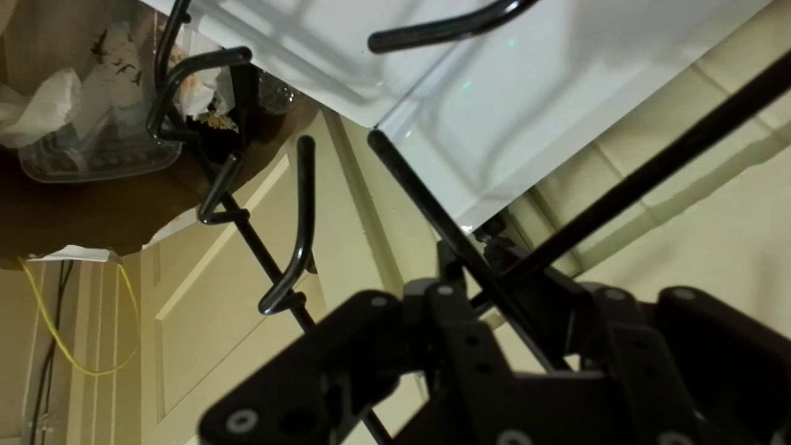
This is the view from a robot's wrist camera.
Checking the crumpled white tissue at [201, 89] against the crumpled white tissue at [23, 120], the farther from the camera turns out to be the crumpled white tissue at [201, 89].
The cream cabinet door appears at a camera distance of 97.7 centimeters.
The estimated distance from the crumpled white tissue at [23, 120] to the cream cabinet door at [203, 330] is 67.6 centimeters.
